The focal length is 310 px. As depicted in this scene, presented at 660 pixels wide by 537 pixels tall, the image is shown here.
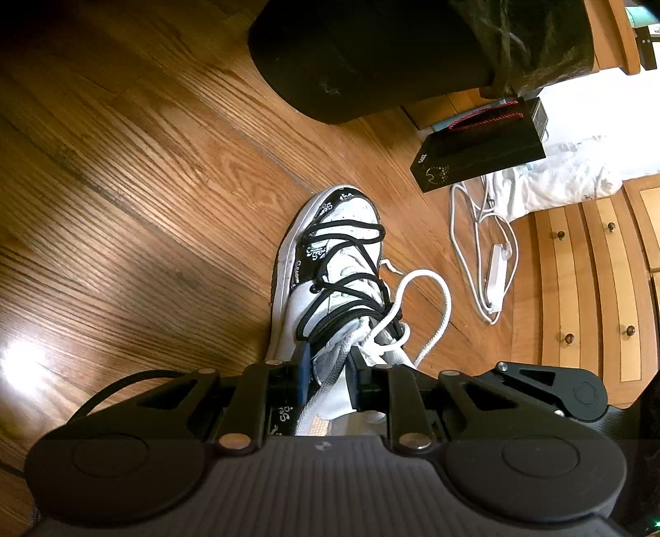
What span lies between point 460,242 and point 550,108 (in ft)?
1.938

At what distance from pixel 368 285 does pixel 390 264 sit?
6.40 inches

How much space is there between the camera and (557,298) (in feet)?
2.501

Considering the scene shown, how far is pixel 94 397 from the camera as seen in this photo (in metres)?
0.144

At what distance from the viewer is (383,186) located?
1.299 ft

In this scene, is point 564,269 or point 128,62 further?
point 564,269

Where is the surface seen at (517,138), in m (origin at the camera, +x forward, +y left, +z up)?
(0.333, -0.263, 0.193)

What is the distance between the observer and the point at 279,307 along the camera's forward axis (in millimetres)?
232

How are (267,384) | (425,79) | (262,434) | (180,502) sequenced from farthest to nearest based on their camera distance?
(425,79) > (267,384) > (262,434) > (180,502)

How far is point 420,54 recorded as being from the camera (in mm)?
191

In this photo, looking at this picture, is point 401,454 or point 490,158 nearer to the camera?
point 401,454

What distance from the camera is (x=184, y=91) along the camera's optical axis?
0.209 metres

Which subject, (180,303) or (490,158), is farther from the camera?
(490,158)

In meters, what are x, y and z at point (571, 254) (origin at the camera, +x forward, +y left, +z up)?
(0.775, -0.800, 0.082)

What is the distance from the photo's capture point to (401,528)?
3.7 cm

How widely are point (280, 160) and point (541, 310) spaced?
906 millimetres

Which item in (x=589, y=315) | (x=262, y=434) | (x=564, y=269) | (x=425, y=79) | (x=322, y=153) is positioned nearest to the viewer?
(x=262, y=434)

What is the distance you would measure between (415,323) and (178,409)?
37.8cm

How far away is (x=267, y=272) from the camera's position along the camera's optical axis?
253mm

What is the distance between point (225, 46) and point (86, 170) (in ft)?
0.640

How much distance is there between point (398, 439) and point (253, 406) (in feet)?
0.123

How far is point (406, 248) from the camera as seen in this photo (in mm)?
414

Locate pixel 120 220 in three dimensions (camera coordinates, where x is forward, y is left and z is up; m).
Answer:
(0.171, 0.137, 0.039)
